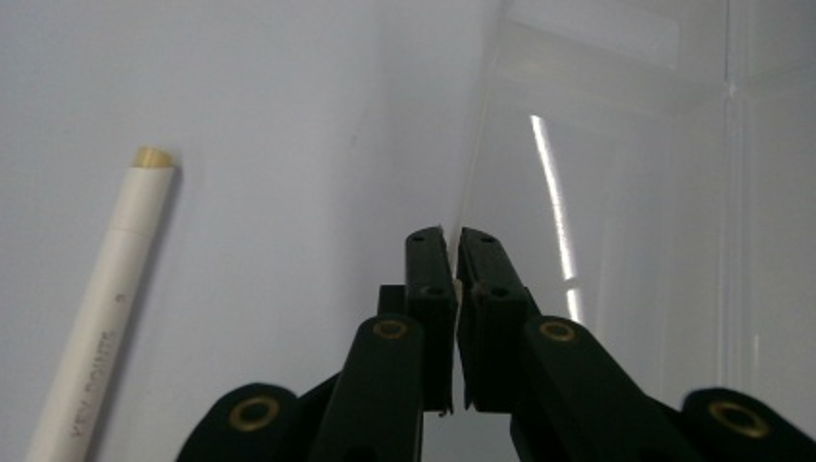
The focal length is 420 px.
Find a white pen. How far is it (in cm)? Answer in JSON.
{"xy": [64, 434], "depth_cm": 11.6}
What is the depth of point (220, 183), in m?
0.149
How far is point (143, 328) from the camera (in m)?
0.133
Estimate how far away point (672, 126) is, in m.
0.134
